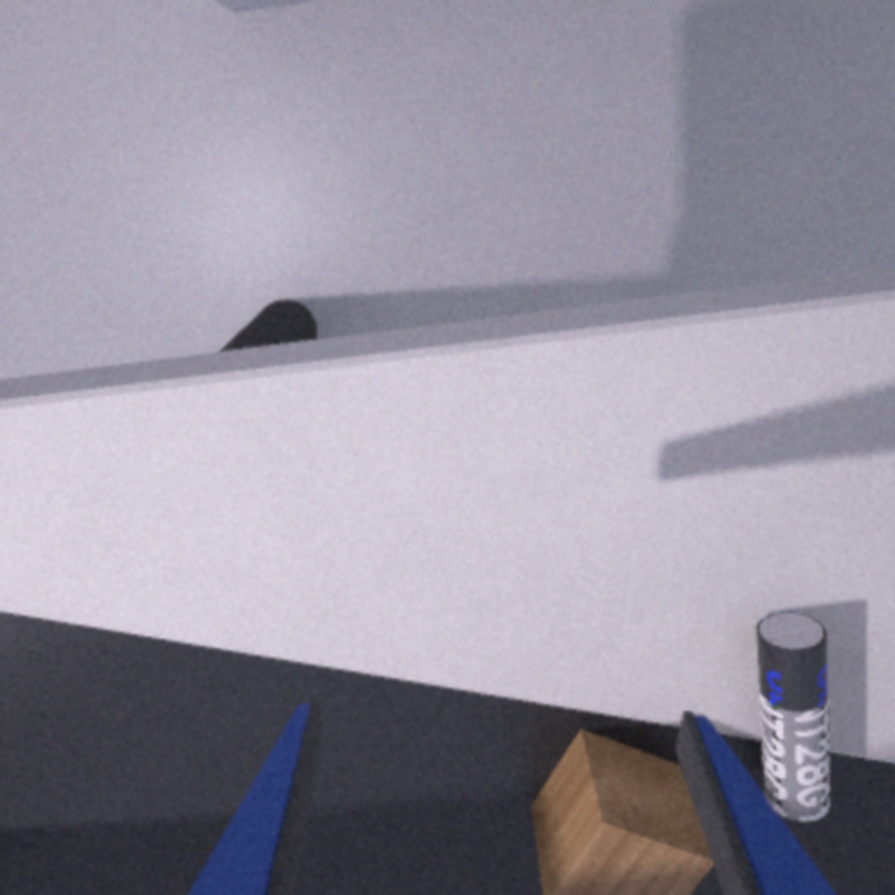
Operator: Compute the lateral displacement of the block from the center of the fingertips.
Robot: Right: 3.9 cm
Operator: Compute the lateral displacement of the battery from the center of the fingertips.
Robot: Right: 9.0 cm
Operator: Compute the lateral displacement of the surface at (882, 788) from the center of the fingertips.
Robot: Right: 13.4 cm
